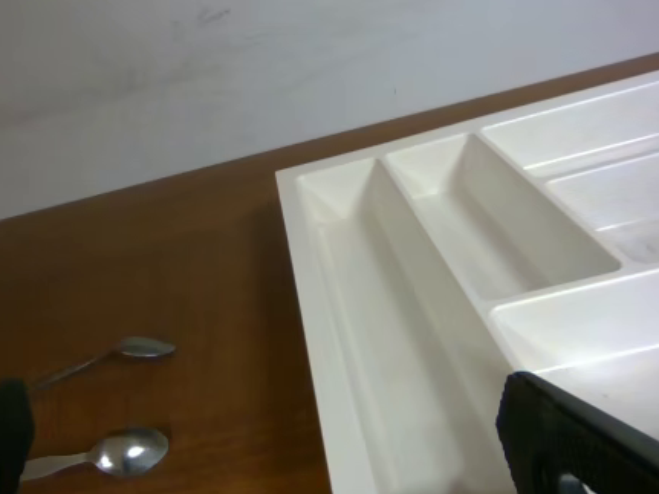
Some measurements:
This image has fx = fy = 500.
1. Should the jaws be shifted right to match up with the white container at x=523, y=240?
yes
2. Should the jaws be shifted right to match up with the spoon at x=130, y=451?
no
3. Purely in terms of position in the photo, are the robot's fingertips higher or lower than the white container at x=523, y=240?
lower
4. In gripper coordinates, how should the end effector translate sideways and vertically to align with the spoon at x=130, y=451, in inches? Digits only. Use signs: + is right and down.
-3.1, 6.6
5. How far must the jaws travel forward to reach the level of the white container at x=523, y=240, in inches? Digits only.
9.6
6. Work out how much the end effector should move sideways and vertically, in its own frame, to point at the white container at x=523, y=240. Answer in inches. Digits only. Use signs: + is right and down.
7.2, 3.7
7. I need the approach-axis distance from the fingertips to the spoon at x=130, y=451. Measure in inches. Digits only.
4.9
